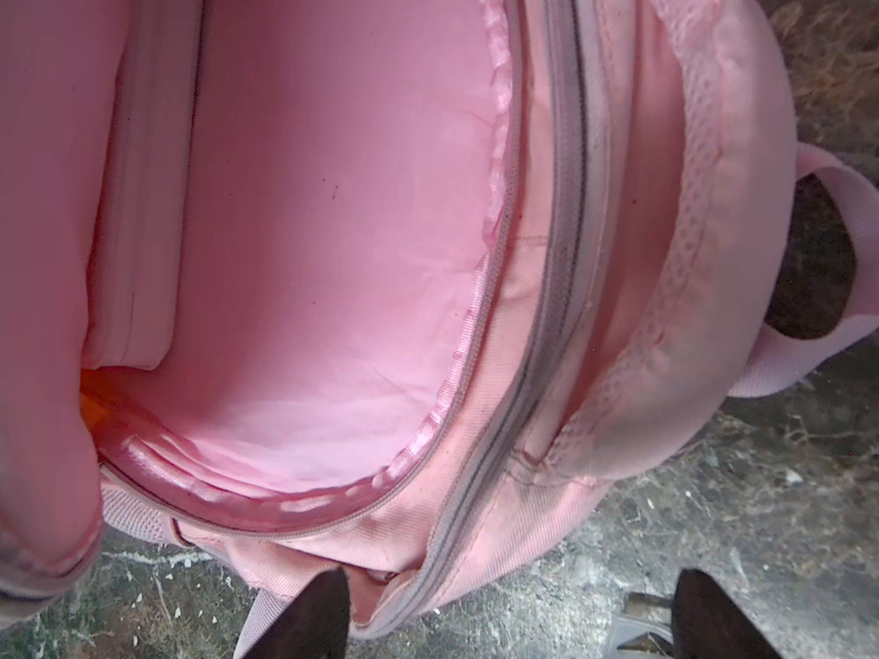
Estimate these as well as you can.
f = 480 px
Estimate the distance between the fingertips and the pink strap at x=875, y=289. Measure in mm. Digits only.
122
